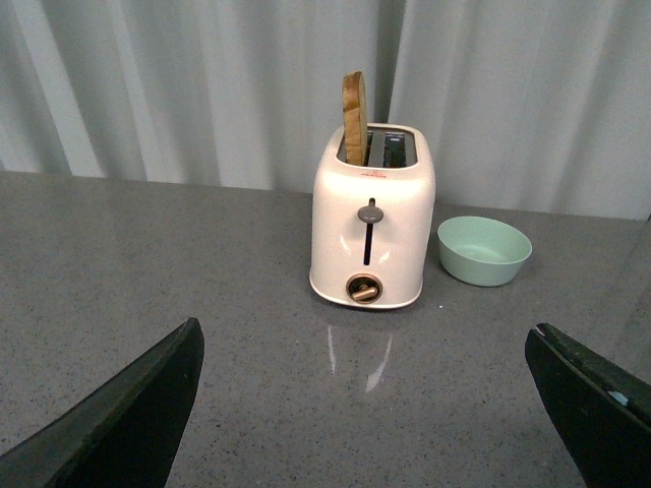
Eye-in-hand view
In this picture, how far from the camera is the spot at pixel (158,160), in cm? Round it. ~78 cm
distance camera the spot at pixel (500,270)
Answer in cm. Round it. ~50 cm
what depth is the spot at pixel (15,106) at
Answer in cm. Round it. ~77 cm
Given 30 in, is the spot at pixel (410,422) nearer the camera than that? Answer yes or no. yes
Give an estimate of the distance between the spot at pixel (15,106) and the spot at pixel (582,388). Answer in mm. ~990 mm
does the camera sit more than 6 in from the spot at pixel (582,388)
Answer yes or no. no
